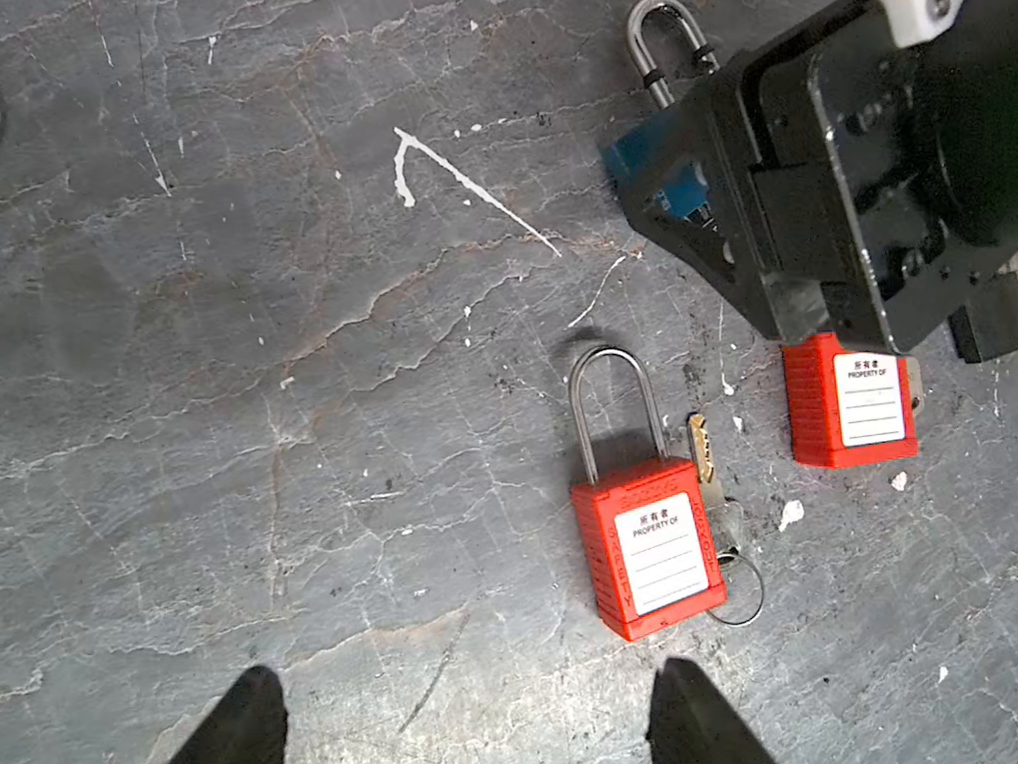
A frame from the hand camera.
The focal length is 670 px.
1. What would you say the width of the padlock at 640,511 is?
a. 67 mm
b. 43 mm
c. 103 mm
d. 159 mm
b
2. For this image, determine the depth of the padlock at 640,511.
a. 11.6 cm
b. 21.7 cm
b
